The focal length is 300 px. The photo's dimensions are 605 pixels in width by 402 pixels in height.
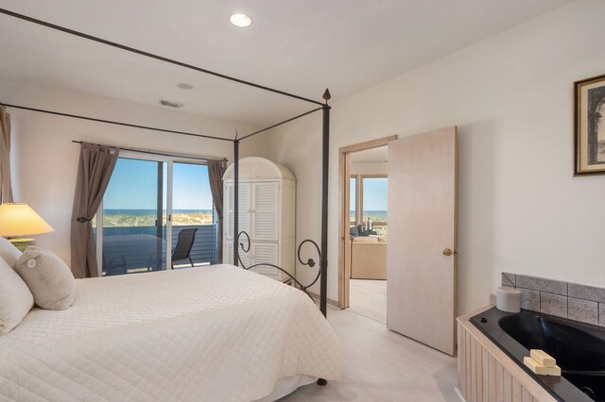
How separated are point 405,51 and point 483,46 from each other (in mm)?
614

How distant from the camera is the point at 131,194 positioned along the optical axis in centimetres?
409

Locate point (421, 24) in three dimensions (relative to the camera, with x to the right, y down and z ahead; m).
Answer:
(0.89, -1.33, 2.24)

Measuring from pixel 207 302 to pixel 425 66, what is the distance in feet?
9.27

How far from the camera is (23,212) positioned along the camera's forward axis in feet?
8.66

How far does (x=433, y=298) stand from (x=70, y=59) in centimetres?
406

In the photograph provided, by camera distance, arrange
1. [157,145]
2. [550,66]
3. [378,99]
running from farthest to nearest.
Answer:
[157,145] → [378,99] → [550,66]

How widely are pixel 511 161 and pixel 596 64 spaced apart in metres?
0.74

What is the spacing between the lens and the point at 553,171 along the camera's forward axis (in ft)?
6.81

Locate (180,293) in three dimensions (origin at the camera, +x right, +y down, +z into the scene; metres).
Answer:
(-0.80, 0.61, 1.95)

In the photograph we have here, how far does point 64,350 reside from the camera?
1257 mm

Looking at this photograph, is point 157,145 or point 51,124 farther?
point 157,145

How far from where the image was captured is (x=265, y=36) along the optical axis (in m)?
2.43

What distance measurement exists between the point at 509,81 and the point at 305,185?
2.75 metres

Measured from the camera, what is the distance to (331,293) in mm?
3938

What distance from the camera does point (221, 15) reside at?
216 cm

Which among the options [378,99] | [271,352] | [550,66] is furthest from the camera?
[378,99]

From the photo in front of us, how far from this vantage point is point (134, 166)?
411 centimetres

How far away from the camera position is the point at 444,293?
8.57 feet

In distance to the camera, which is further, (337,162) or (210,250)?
(210,250)

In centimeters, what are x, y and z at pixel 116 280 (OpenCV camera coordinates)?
(-144, 62, 232)

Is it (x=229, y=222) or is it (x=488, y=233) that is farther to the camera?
(x=229, y=222)

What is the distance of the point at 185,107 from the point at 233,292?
3.16 m
